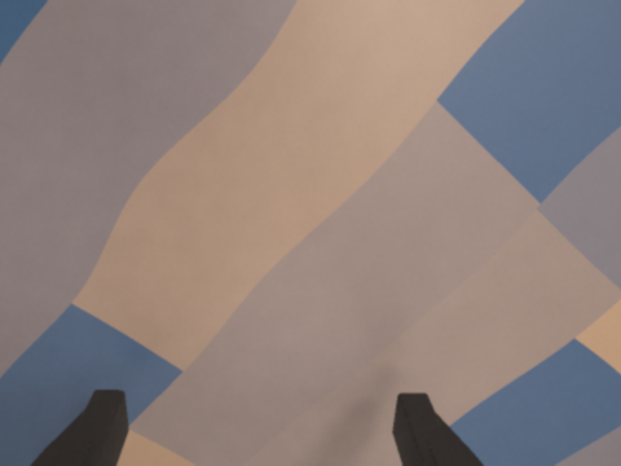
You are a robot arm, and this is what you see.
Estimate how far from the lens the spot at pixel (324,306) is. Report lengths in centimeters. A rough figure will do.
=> 12cm
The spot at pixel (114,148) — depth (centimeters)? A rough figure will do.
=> 10cm
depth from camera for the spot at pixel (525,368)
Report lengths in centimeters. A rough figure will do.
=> 13cm
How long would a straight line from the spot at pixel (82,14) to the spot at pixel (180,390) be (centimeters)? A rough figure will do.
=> 9cm
